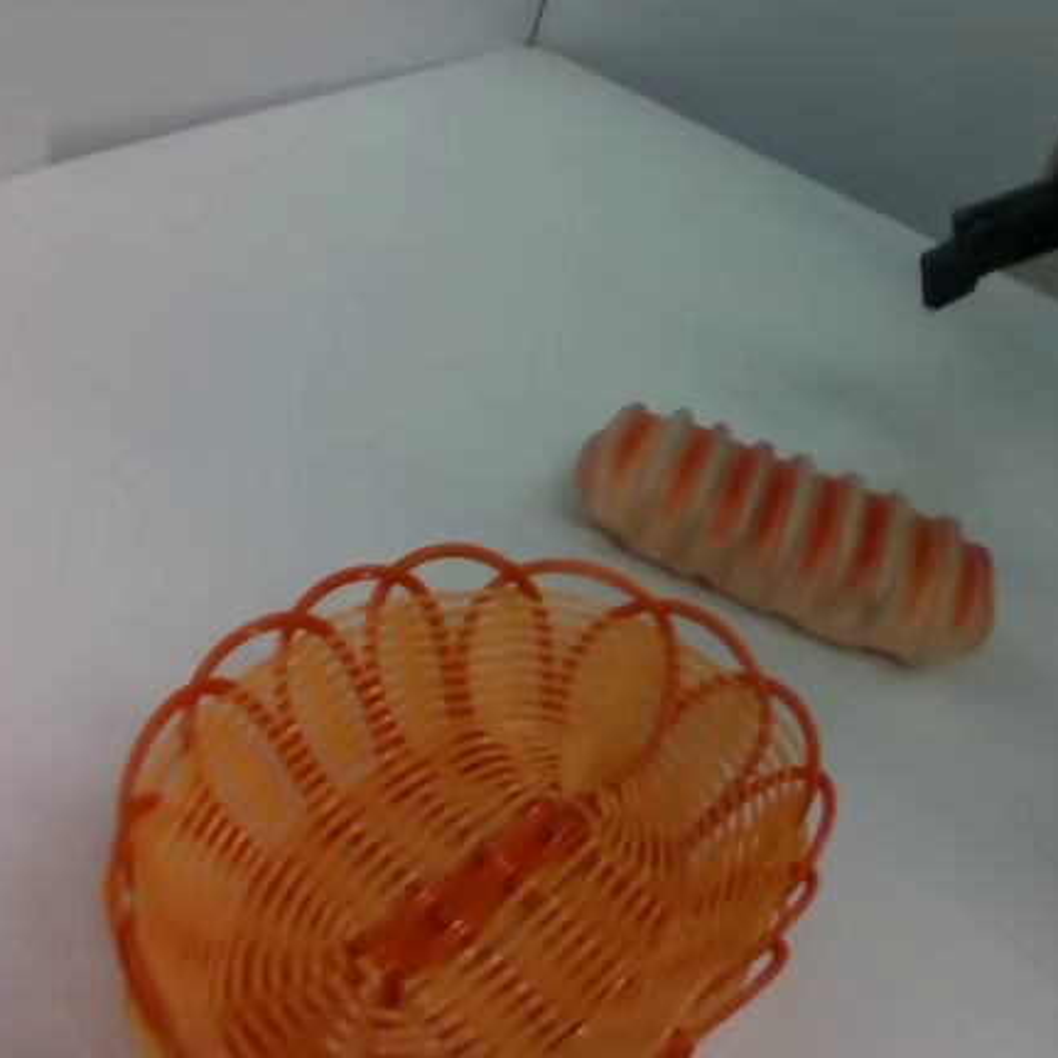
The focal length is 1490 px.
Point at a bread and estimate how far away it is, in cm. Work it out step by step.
Location: (784, 531)
Endpoints: (580, 451), (993, 621)
Span in the image = √((993 − 580)² + (621 − 451)²) = 447 px
Real span ≈ 14.2 cm
Depth = focal length × real span ÷ span in the image = 1490 × 14.2 ÷ 447 = 47.3 cm
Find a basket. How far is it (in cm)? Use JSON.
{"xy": [470, 862], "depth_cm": 33.6}
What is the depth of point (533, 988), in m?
0.318
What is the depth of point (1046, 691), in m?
0.494
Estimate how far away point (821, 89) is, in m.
0.844
